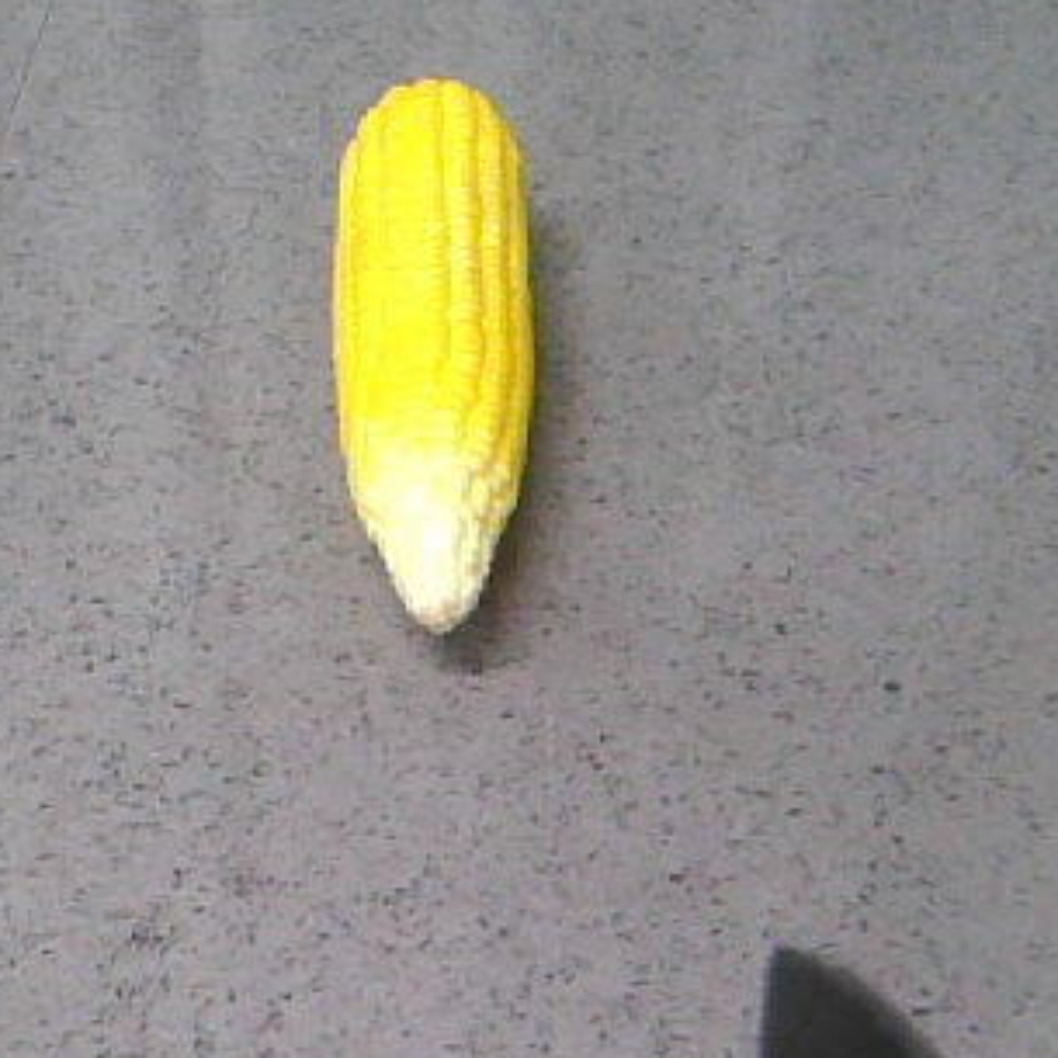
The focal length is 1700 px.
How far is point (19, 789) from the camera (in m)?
0.354
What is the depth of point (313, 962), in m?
0.322
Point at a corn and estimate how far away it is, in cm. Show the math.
Pixel: (431, 230)
Endpoints: (338, 357), (532, 357)
Apparent span = 532 - 338 = 194 px
True span: about 4.5 cm
Distance = focal length * true span / apparent span = 1700 * 4.5 / 194 = 39.4 cm
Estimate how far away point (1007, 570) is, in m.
0.391
